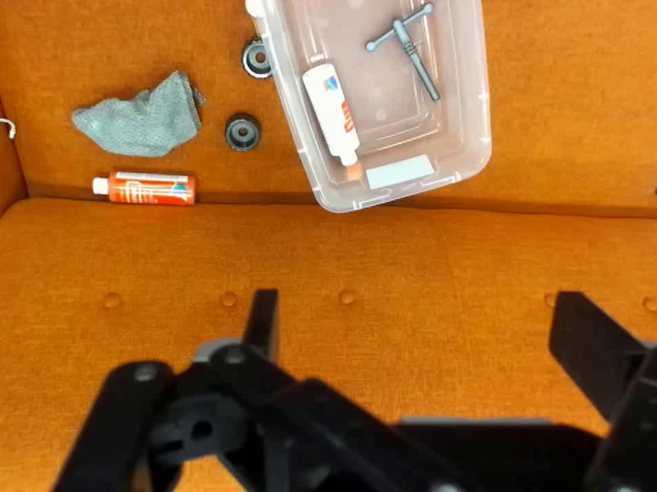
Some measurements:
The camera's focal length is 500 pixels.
the orange fabric sofa at column 434, row 264 depth from viewpoint: 81.9 centimeters.
sensor-to-point at column 124, row 39 distance: 74.6 centimeters.
range to the point at column 474, row 184: 92.5 centimeters.
distance the orange fabric sofa at column 434, row 264 to the point at column 241, row 118: 39.2 centimeters.
camera range to the point at column 525, row 197: 95.0 centimeters.
shallower of the point at column 241, row 118 and the point at column 443, row 414: The point at column 443, row 414.
